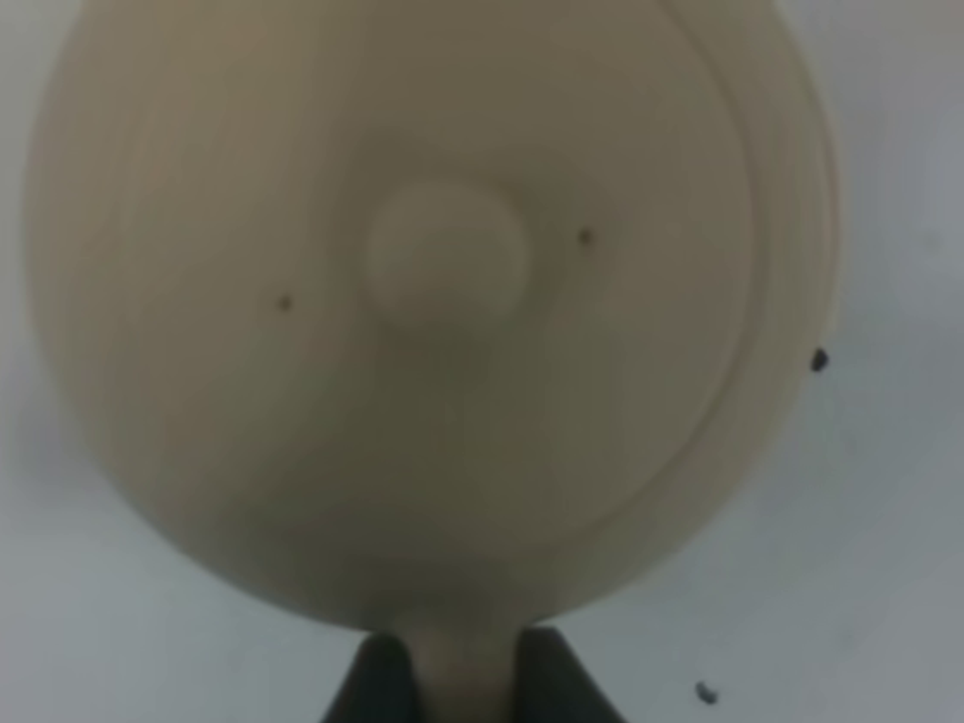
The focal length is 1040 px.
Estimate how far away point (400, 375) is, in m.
0.148
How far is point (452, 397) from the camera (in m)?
0.149
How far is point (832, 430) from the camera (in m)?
0.176
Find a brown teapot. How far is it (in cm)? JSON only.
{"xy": [447, 313], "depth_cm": 14.8}
